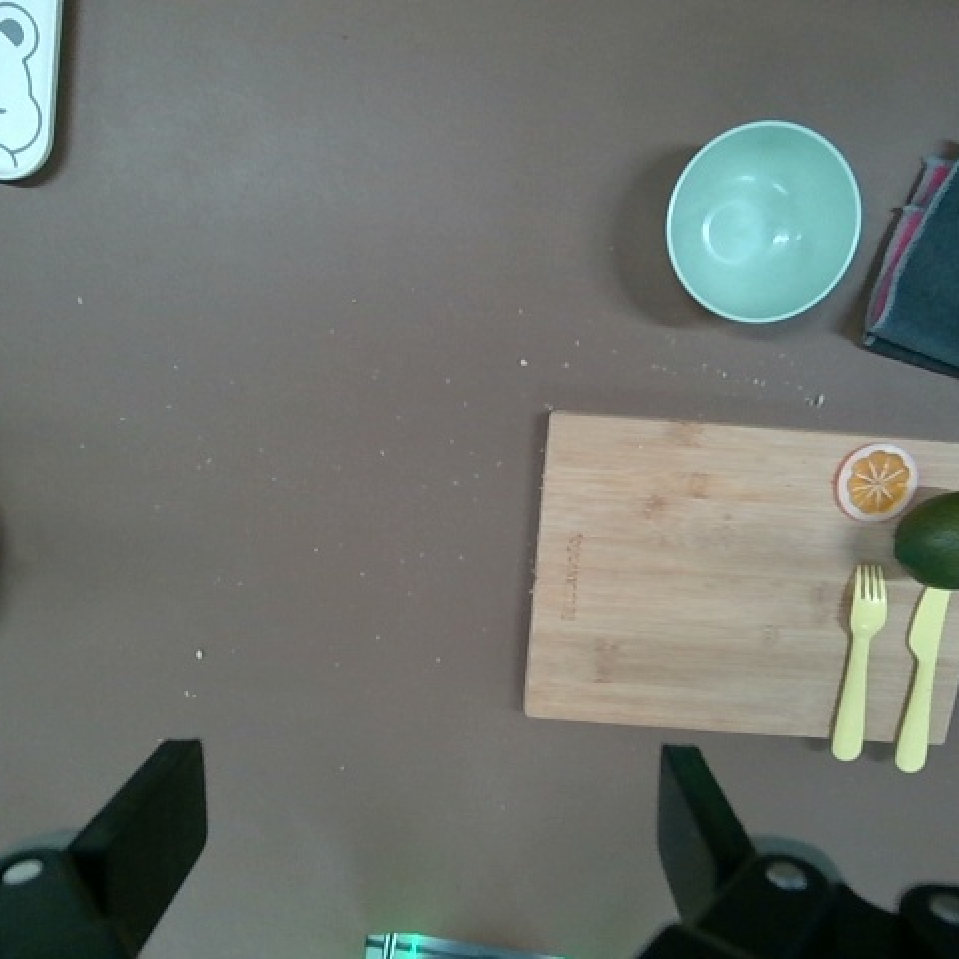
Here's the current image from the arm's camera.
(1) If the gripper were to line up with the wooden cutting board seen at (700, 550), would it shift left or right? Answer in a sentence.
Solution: With the gripper as reference, the wooden cutting board seen at (700, 550) sits to the right.
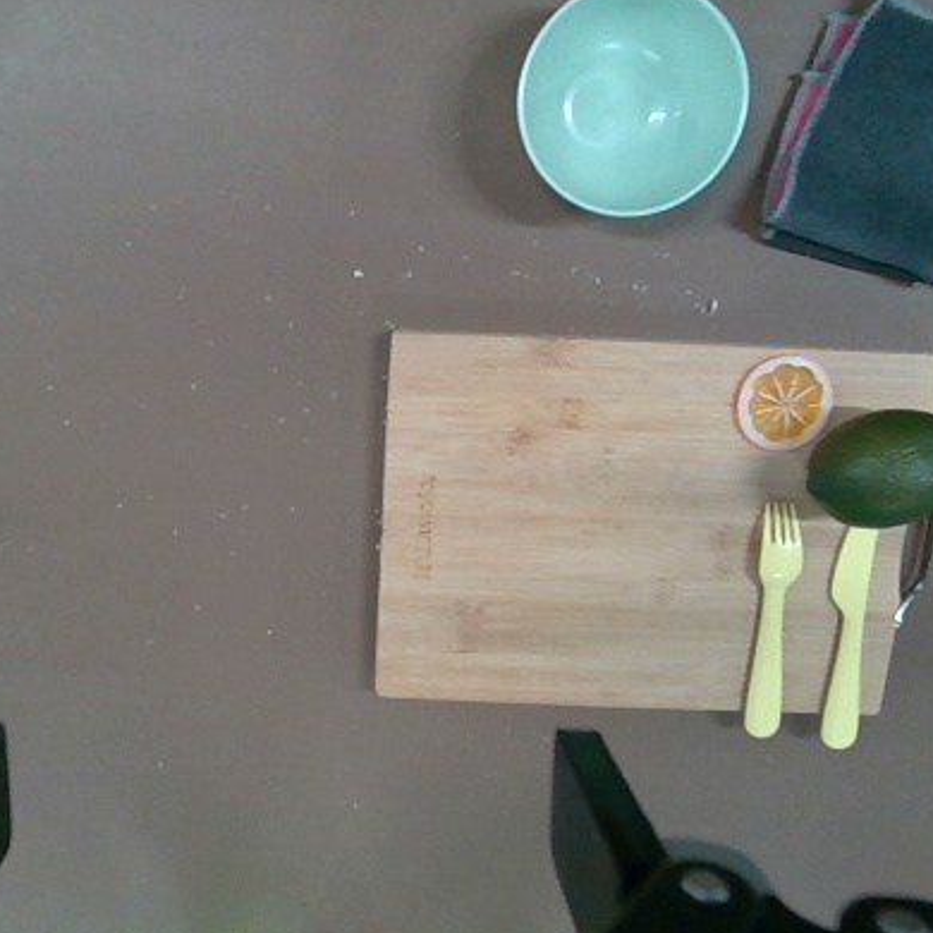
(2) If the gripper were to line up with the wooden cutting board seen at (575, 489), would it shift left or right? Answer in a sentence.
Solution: With the gripper as reference, the wooden cutting board seen at (575, 489) sits to the right.
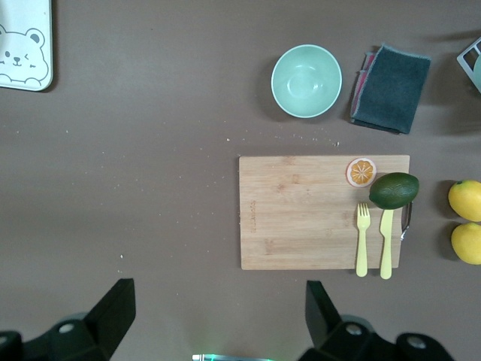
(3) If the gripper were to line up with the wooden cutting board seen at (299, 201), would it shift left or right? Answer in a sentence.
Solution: With the gripper as reference, the wooden cutting board seen at (299, 201) sits to the right.
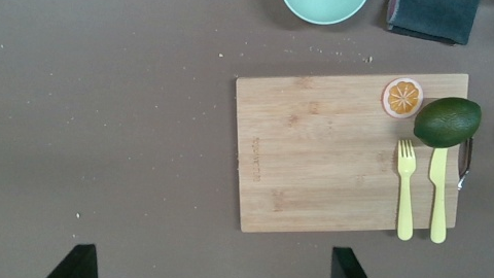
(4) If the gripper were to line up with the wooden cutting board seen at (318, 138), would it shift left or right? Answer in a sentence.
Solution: With the gripper as reference, the wooden cutting board seen at (318, 138) sits to the right.
